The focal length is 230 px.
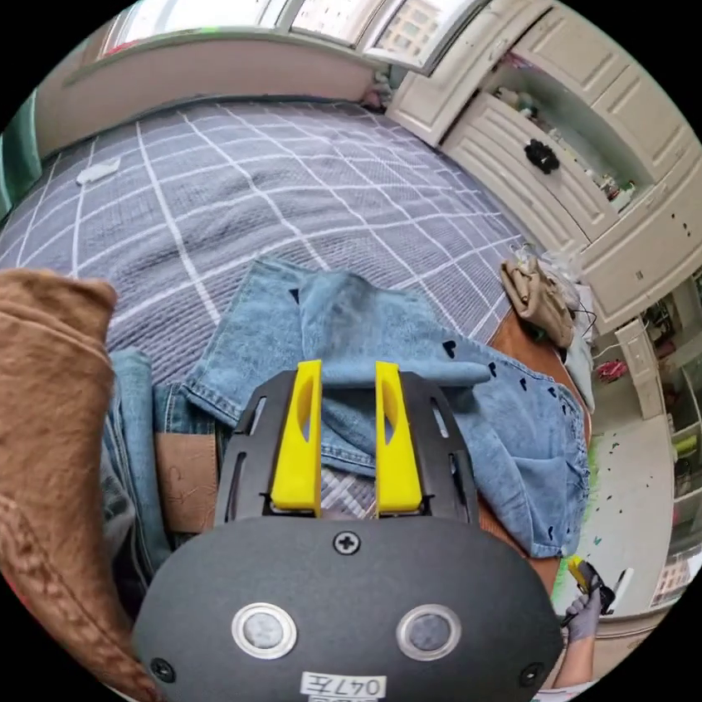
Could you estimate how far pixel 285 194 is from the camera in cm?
92.9

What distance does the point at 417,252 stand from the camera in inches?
44.74

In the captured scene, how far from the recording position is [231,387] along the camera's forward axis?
498 millimetres

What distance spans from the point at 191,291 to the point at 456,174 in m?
3.104

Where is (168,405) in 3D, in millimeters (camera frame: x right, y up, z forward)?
(-385, -109, 396)

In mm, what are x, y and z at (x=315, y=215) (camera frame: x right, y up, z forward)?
(-158, 610, 947)

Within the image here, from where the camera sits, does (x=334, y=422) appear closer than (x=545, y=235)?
Yes

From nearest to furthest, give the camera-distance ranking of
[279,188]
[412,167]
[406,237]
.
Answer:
[279,188] < [406,237] < [412,167]

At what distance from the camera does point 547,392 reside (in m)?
1.101

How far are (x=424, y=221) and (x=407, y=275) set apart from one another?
0.636 m

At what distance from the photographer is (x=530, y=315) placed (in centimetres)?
115.7

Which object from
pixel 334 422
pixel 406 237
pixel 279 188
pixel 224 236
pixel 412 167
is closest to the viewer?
pixel 334 422

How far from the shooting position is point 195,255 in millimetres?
647

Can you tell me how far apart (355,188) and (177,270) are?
1.102 metres

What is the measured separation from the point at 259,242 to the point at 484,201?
9.026ft

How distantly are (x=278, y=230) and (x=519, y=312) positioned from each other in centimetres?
140.0

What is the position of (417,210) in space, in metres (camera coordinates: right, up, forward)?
(0.446, 0.950, 1.380)

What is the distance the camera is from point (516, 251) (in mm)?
1889

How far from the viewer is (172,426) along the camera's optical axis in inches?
14.90

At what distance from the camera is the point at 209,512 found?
0.334 m

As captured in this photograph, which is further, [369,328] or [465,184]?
[465,184]

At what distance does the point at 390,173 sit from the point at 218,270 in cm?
159.3

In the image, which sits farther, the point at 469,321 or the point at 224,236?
the point at 469,321
